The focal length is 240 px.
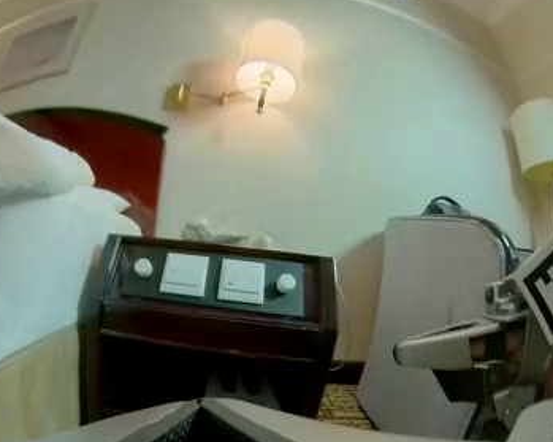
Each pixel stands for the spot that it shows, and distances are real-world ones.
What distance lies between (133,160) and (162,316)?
2.569 feet

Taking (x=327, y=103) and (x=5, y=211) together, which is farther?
(x=327, y=103)

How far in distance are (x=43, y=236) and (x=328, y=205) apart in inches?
39.16

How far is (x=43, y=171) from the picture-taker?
24.4 centimetres

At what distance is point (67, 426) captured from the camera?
0.250 meters

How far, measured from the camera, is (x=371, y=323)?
1.026 m

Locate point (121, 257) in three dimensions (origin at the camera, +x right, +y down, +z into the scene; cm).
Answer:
(-32.4, 6.7, 43.2)

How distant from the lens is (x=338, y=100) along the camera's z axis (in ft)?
3.878

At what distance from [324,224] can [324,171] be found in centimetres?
22.6

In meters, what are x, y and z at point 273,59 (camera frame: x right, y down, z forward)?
(0.021, -0.611, 0.883)

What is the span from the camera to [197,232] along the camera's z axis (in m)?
0.525

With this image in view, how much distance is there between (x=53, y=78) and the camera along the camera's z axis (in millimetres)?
914

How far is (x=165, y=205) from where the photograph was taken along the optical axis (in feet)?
3.016

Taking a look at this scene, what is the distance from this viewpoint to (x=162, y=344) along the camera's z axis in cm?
37.5

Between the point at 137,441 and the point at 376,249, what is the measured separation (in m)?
1.146

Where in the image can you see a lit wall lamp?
(271, 53)

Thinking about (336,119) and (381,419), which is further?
(336,119)

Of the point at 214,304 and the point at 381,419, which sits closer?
the point at 214,304
